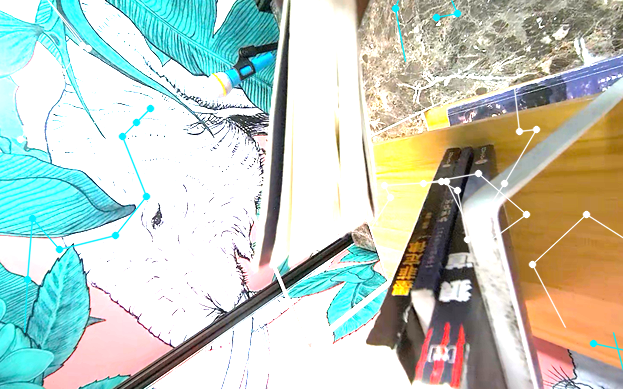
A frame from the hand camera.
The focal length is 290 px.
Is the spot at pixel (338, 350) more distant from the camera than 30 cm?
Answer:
Yep
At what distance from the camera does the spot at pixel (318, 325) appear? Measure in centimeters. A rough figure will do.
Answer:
70
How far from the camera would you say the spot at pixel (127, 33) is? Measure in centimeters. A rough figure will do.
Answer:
70
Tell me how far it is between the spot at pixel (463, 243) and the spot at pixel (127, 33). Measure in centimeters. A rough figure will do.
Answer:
86
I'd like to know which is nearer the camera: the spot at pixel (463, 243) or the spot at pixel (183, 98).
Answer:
spot at pixel (463, 243)
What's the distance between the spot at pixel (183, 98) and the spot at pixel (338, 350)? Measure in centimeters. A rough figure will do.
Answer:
68
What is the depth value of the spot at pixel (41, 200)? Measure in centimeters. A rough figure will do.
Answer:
64
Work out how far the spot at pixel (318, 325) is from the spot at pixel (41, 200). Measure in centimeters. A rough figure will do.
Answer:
65
